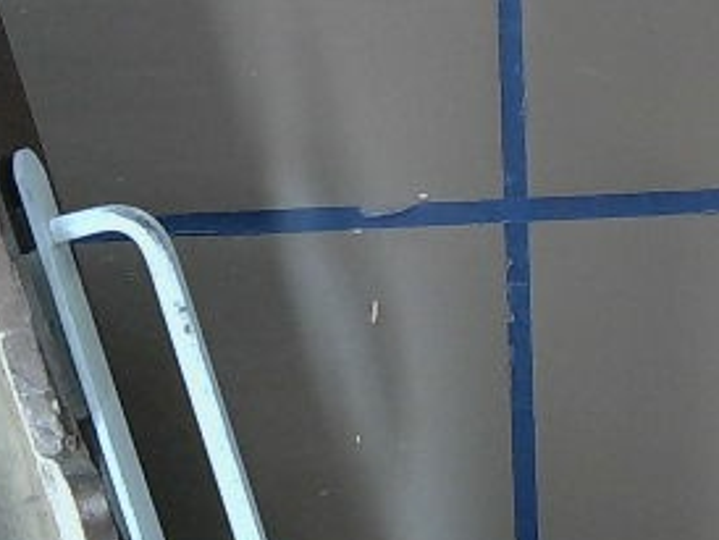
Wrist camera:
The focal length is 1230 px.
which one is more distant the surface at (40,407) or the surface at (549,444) surface at (549,444)
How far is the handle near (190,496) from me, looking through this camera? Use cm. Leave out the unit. 50.8
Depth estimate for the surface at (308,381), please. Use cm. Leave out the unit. 50.2
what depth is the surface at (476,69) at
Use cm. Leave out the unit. 48.8
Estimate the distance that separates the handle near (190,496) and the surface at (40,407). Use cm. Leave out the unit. 20.0
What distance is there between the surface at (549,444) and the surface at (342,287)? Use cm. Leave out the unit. 10.7
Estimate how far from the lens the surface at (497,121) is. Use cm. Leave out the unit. 49.0
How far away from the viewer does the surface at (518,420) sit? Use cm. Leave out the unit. 50.2
